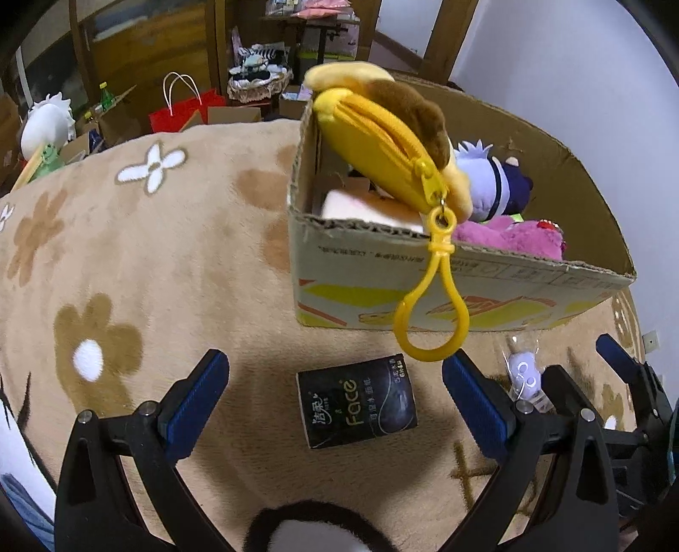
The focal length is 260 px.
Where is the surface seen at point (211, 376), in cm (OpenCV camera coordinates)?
(-4.8, 3.8, 8.7)

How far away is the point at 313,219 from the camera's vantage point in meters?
0.072

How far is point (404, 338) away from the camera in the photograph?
0.076m

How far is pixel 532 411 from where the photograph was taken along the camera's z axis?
57 mm

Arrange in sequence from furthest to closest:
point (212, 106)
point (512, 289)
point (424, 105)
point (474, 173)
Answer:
1. point (212, 106)
2. point (474, 173)
3. point (512, 289)
4. point (424, 105)

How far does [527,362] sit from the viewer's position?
0.519 ft

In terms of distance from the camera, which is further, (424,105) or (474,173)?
(474,173)

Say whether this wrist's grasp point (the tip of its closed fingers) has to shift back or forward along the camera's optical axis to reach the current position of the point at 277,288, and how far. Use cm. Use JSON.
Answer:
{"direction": "forward", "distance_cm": 4.6}

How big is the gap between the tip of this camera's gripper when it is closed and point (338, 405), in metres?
0.035

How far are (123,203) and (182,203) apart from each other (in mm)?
82

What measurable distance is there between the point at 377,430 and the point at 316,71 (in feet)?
0.616

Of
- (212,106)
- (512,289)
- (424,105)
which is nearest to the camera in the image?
(424,105)

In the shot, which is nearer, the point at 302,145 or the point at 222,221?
the point at 302,145

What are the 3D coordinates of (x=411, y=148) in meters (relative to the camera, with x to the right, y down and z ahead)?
(0.028, -0.048, 0.086)

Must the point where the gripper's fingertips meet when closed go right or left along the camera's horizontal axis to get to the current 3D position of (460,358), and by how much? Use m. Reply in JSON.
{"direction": "right", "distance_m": 0.051}

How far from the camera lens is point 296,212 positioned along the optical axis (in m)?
0.073

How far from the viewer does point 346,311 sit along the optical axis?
0.137 meters

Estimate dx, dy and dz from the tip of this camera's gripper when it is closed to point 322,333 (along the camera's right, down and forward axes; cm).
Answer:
(-0.8, 0.2, 3.7)

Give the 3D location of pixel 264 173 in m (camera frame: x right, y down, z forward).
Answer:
(-0.066, -0.096, 0.223)

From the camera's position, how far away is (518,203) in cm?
18.7

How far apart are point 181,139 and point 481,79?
1.901 metres

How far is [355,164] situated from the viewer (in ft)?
0.355

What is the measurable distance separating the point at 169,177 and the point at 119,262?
10.2cm

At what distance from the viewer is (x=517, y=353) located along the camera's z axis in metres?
0.170

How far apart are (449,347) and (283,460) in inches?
4.80

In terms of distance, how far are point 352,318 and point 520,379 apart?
0.144m

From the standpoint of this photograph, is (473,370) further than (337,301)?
No
